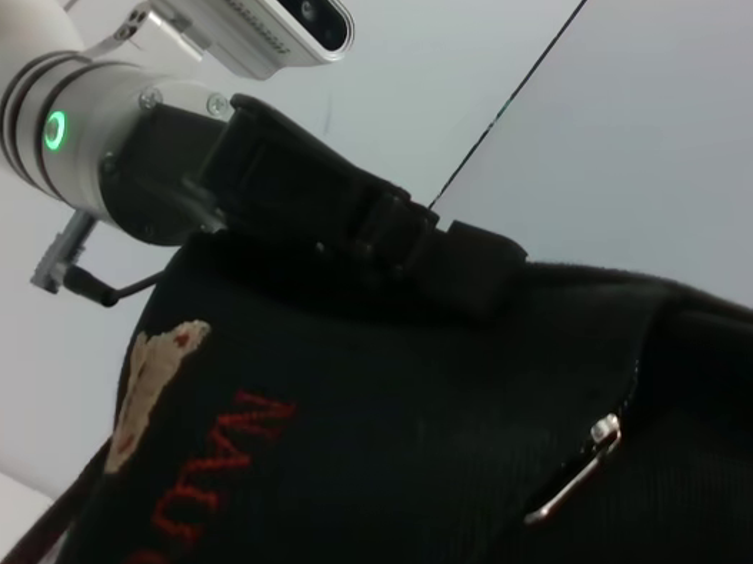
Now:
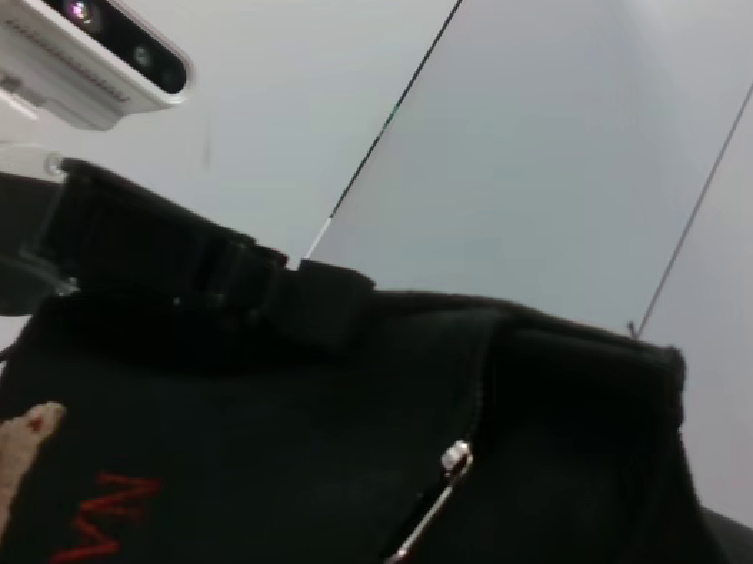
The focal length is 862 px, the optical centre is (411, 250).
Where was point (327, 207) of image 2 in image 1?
[433, 191]
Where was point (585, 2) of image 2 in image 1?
[721, 5]
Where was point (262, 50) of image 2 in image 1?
[387, 27]
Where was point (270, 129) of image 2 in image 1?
[386, 106]
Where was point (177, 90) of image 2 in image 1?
[336, 48]
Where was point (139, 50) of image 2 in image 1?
[305, 4]
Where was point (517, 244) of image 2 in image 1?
[625, 247]
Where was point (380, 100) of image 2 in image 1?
[497, 88]
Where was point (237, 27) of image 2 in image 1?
[366, 2]
